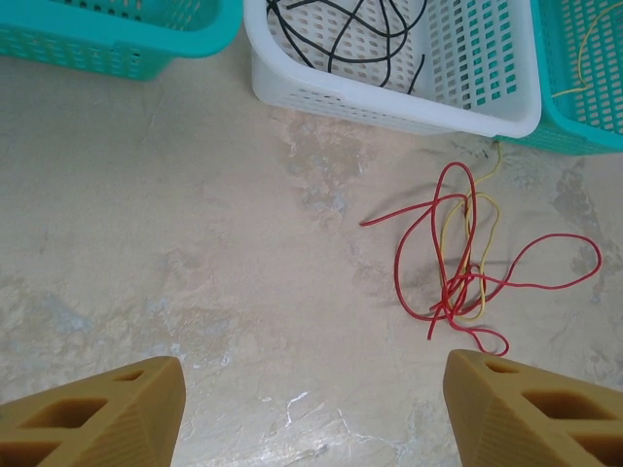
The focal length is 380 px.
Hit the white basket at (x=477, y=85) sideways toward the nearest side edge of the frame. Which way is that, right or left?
right
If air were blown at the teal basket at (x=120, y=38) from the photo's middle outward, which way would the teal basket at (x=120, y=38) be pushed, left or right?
left
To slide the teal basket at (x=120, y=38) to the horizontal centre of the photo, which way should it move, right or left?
right
